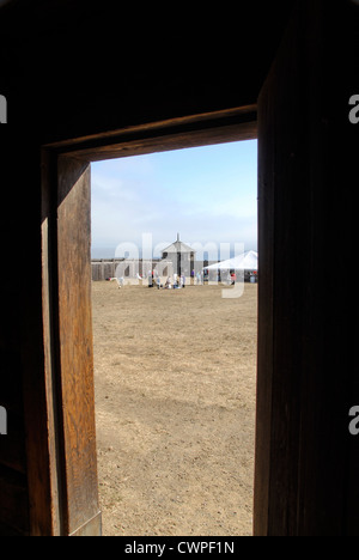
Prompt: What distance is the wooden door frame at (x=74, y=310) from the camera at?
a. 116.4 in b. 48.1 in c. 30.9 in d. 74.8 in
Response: d.

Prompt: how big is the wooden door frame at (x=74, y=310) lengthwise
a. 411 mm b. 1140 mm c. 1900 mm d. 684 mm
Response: c.

